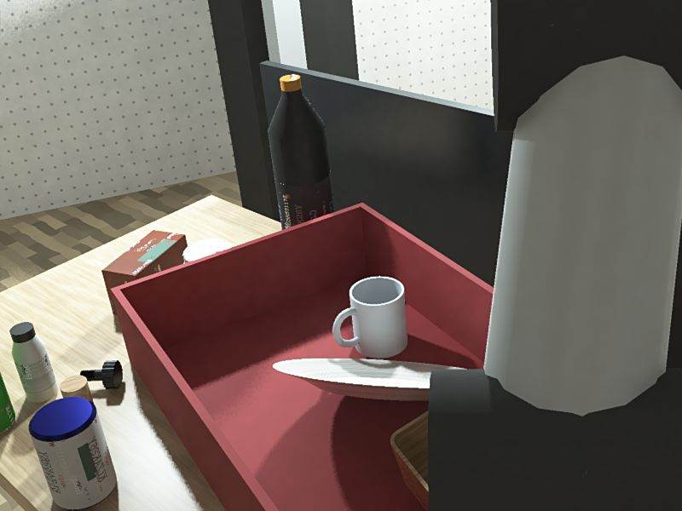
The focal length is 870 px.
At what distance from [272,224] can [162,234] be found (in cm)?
23.9

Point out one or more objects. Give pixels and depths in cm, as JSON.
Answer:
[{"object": "mug", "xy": [375, 320], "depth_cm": 114.5}, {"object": "bolt", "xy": [106, 375], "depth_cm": 115.4}, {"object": "bottle", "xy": [32, 364], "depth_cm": 113.7}, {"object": "plate", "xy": [365, 375], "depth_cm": 110.0}]

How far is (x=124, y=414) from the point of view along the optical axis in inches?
44.35

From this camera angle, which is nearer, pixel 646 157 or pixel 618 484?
pixel 618 484

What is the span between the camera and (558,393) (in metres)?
0.319

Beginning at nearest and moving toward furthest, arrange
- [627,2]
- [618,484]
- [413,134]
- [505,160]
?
[618,484] → [627,2] → [505,160] → [413,134]

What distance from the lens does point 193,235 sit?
1554 millimetres

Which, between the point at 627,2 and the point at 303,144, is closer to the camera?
the point at 627,2

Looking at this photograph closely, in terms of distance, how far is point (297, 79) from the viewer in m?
1.275

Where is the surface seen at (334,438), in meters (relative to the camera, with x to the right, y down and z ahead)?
(-0.008, 0.220, 1.043)

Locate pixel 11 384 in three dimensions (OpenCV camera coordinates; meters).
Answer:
(-0.459, 0.180, 1.208)

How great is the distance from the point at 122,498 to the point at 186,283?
1.085 ft

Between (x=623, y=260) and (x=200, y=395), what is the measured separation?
88.7 cm

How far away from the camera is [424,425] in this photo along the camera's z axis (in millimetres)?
903

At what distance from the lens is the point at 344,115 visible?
1585mm

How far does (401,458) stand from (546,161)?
0.581m

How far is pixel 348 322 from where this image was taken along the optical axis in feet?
4.127

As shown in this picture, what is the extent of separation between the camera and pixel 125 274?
128.6cm
